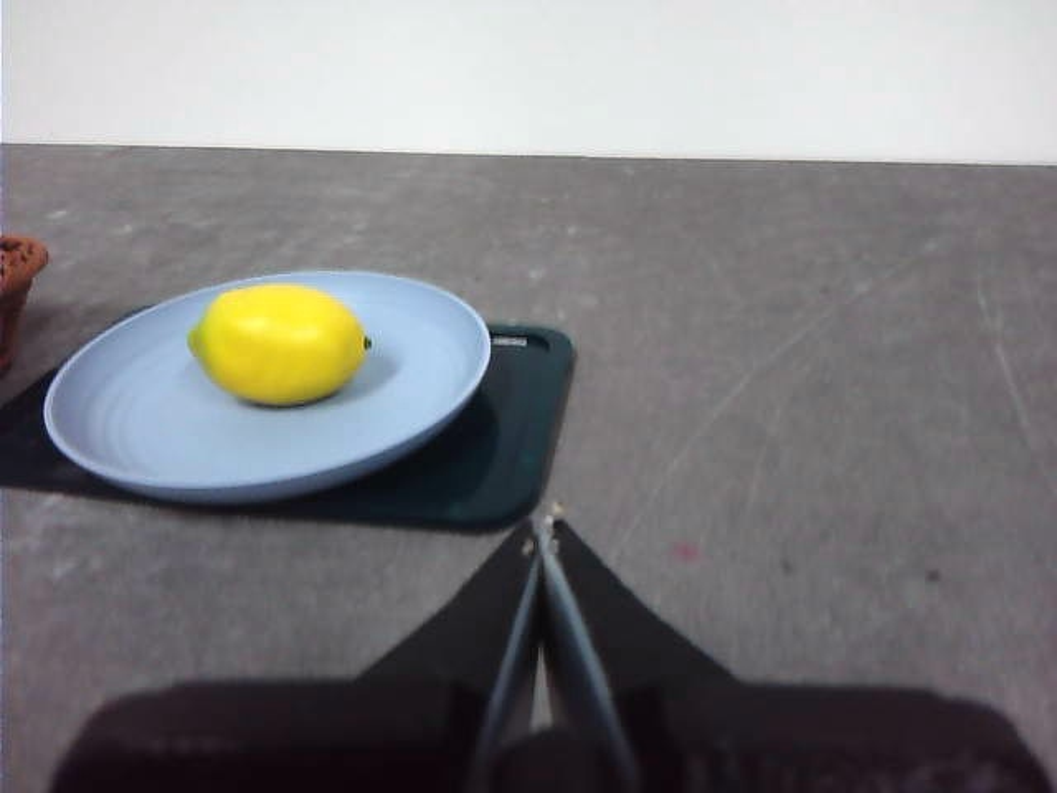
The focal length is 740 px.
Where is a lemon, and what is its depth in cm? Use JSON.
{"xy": [278, 342], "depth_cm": 33.1}
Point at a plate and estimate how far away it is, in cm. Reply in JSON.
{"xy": [116, 430], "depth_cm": 33.9}
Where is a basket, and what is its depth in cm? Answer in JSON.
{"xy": [18, 266], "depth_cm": 37.9}
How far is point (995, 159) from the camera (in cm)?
68.3
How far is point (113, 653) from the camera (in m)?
0.256
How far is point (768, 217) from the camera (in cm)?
57.9
